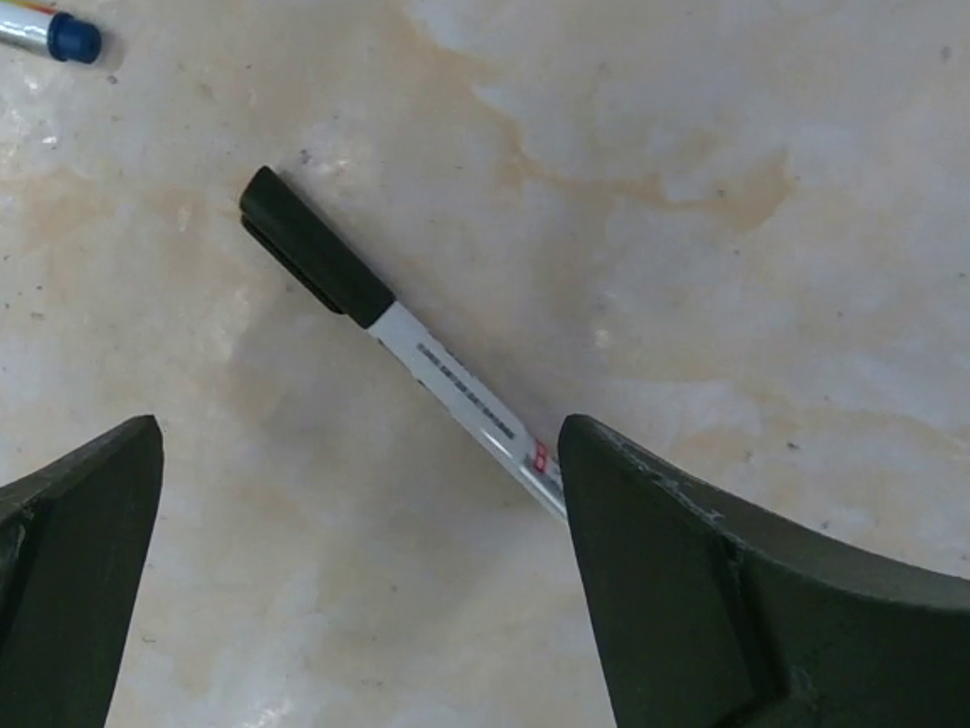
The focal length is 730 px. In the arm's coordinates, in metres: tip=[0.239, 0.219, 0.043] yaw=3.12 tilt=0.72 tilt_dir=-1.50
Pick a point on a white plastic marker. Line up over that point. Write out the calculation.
White plastic marker: pixel (283, 224)
Where the gripper would land: (372, 395)
Gap right in the image ~ -0.019 m
Gap up in the image ~ 0.041 m
Image right, in the arm's axes = (cos(yaw), sin(yaw)) = (cos(3.12), sin(3.12)) = (-1.000, 0.022)
Image up, in the arm's axes = (-sin(yaw), cos(yaw)) = (-0.022, -1.000)
Move = gap right * image right + gap up * image up = -0.019 * (-1.000, 0.022) + 0.041 * (-0.022, -1.000) = (0.018, -0.041) m
Target = tip + move = (0.239, 0.219) + (0.018, -0.041) = (0.257, 0.178) m
Distance to move = sqrt(0.018**2 + (-0.041)**2) = 0.045 m
Lined up to begin with (within 0.02 m)? 0.045 >= 0.02, so no
